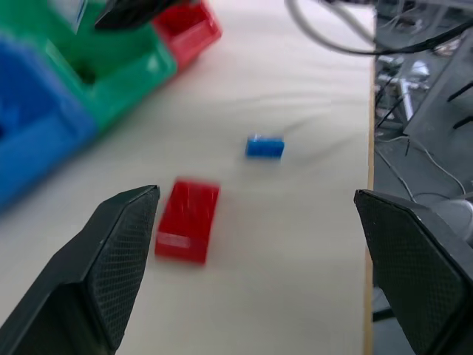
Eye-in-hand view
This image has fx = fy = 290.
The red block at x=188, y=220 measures 32 mm across.
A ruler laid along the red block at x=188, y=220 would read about 52 mm.
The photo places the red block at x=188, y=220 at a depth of 181 mm.
